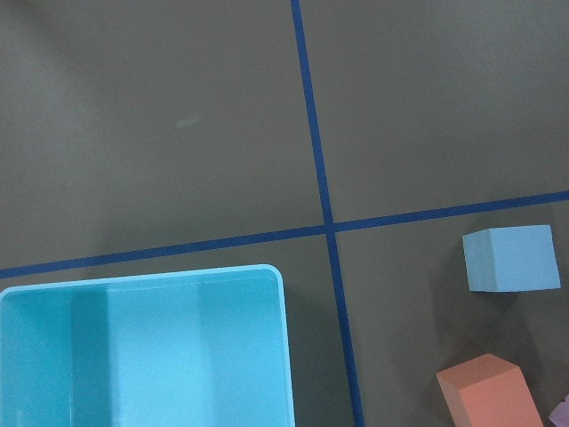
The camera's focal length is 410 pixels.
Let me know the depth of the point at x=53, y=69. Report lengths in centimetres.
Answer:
48 centimetres
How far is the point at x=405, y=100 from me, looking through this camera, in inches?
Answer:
18 inches
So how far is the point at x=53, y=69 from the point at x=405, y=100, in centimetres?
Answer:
41 centimetres
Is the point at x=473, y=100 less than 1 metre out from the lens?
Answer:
yes
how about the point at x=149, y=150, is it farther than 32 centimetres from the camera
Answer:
yes
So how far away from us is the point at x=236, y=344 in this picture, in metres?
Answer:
0.44 metres
